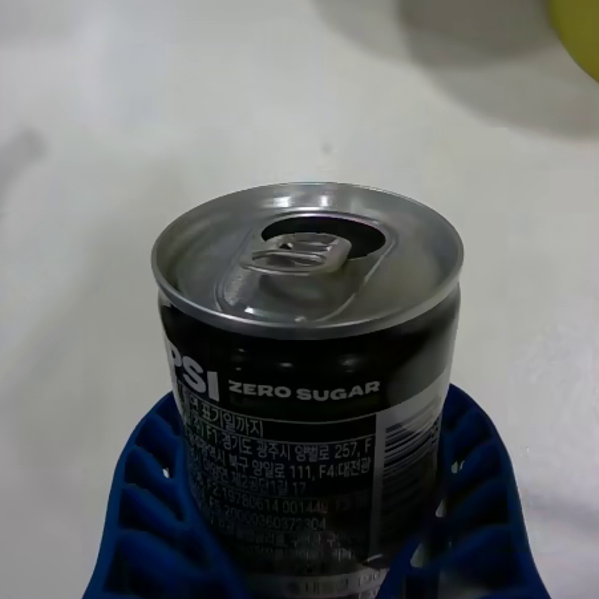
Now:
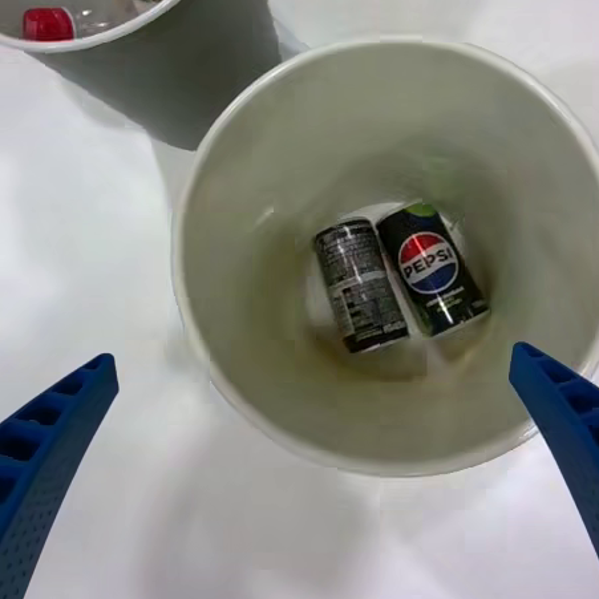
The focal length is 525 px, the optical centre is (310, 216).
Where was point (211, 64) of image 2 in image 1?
out of view
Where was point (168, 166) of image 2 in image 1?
out of view
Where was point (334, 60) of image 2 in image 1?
out of view
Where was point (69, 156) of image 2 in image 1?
out of view
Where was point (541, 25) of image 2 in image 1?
out of view
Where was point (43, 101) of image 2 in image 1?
out of view
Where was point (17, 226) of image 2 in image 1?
[112, 85]
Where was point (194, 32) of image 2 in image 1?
out of view
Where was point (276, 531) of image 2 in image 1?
out of view
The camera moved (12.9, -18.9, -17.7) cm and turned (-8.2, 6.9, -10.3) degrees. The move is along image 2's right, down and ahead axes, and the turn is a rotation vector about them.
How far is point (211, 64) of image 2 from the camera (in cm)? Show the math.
In image 1: out of view, so can't triangulate
Estimated depth ≈ 38.6 cm
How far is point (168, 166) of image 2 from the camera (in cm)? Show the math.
In image 1: out of view, so can't triangulate
Estimated depth ≈ 51.8 cm
